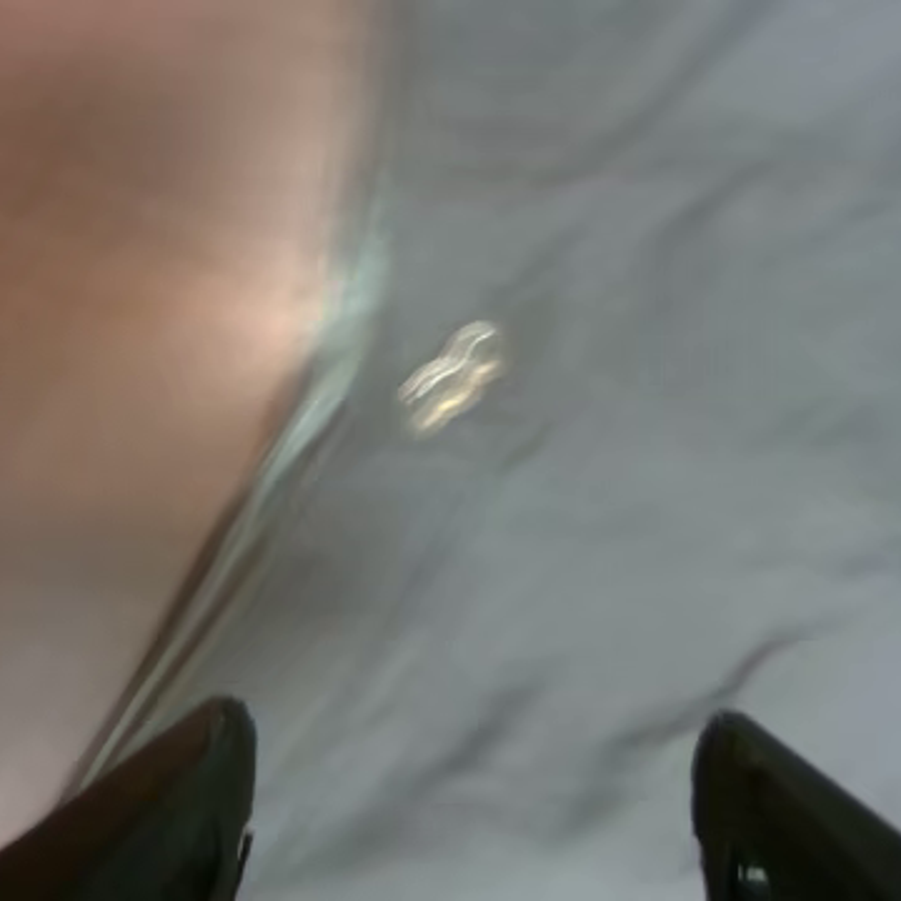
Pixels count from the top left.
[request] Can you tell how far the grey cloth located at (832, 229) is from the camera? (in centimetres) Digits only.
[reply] 22.6
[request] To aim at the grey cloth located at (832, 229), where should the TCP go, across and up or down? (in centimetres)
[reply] right by 9.9, up by 2.9
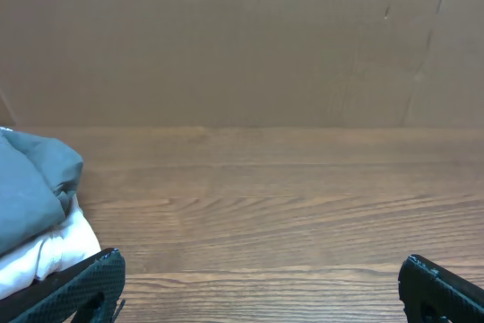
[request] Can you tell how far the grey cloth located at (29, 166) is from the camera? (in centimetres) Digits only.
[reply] 28.8
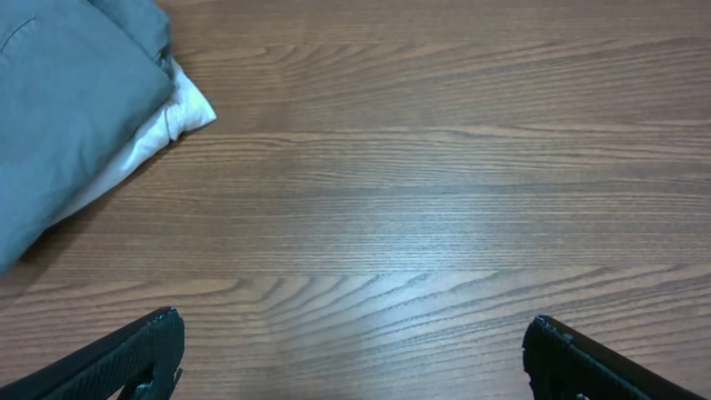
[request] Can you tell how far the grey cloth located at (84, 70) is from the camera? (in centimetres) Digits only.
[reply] 32.9
